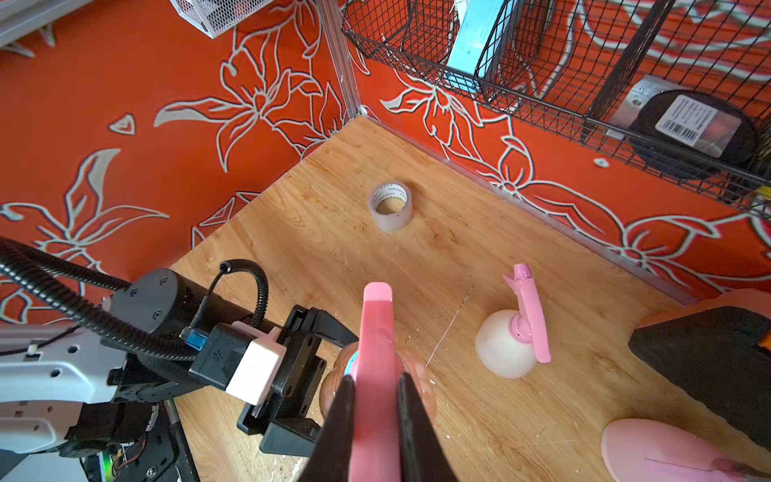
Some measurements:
If the robot grabbed at the view's centre and missed the white bottle at 504,350, which way should the next attempt move, right or left? Answer: Right
Were the all-pink nozzle at 527,309 dragged directly away from the gripper, would it drift right or left in this view? Answer: Right
